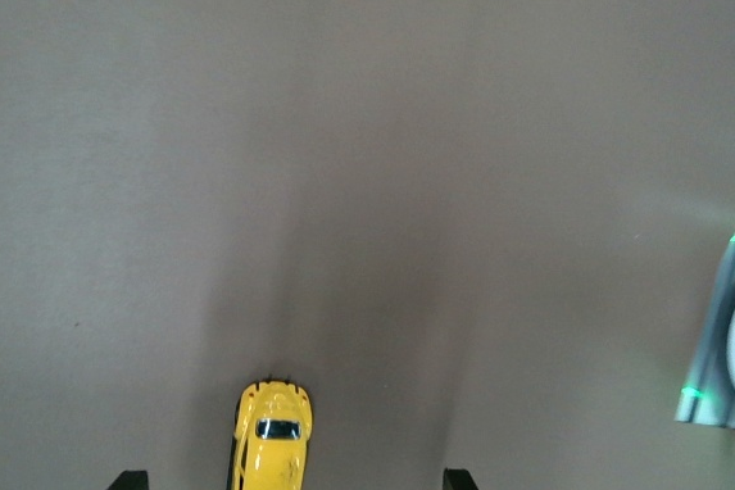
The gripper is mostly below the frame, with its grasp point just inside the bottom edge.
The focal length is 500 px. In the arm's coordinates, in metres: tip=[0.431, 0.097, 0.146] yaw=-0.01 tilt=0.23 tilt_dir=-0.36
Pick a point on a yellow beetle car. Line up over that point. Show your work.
Yellow beetle car: pixel (275, 413)
Spot straight below the gripper: (259, 352)
Gap right in the image ≈ 0.005 m
Gap up in the image ≈ -0.029 m
Image right, in the arm's axes = (cos(yaw), sin(yaw)) = (cos(-0.01), sin(-0.01)) = (1.000, -0.010)
Image up, in the arm's axes = (-sin(yaw), cos(yaw)) = (0.010, 1.000)
Move = gap right · image right + gap up · image up = 0.005 · (1.000, -0.010) + (-0.029) · (0.010, 1.000) = (0.005, -0.029) m
New position = tip + move = (0.431, 0.097) + (0.005, -0.029) = (0.436, 0.068) m
Distance to move = √(0.005² + (-0.029)²) = 0.029 m
Lined up already (within 0.02 m)? 0.029 ≥ 0.02, so no
